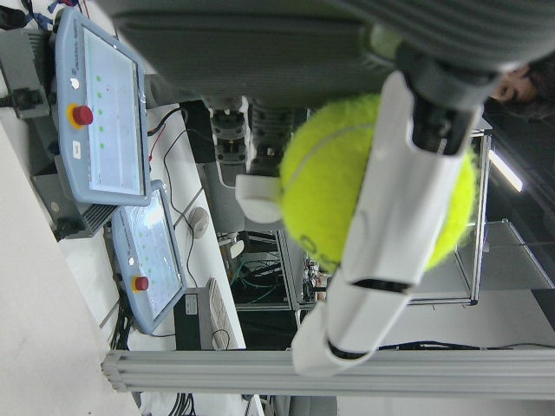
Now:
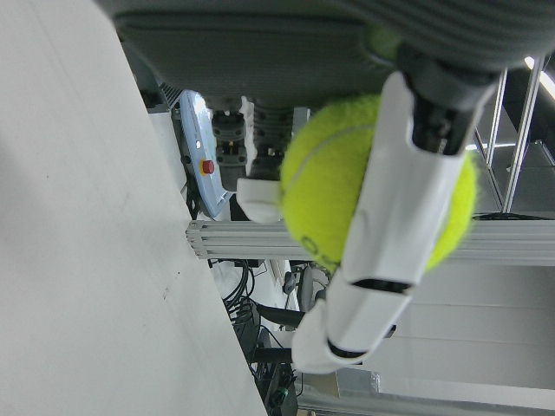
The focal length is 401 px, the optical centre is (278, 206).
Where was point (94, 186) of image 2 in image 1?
out of view
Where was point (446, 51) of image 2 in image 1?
on the gripper
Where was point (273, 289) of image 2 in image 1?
[230, 399]
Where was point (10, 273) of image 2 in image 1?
out of view
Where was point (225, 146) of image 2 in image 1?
moved
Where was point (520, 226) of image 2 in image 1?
[437, 358]
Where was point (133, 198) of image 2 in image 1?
[31, 341]
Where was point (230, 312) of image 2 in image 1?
out of view
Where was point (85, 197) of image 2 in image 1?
out of view
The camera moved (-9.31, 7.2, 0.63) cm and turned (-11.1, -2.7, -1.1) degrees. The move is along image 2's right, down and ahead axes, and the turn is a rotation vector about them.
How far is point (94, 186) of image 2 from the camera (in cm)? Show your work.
Same point in image 1: out of view, so can't triangulate
Depth ≈ 45.8 cm
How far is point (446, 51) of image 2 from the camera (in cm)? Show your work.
Same point in image 1: it moves with the camera, so can't triangulate
Depth ≈ 6.7 cm
